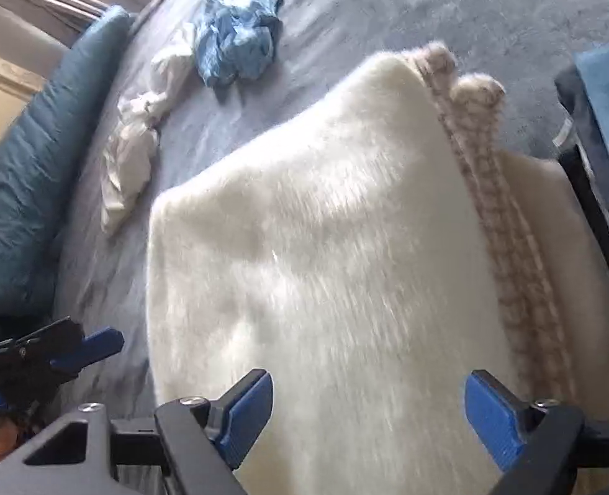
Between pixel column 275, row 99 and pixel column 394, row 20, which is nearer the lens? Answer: Pixel column 394, row 20.
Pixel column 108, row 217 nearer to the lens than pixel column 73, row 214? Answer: Yes.
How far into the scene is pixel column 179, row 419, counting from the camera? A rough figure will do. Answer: ~9 centimetres.
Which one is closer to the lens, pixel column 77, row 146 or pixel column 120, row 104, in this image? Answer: Pixel column 120, row 104.
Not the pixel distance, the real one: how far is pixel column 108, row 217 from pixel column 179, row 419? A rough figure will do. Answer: ~93 centimetres.
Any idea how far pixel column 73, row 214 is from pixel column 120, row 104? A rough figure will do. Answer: ~39 centimetres.
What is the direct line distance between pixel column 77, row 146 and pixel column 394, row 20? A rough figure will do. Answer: ~122 centimetres.
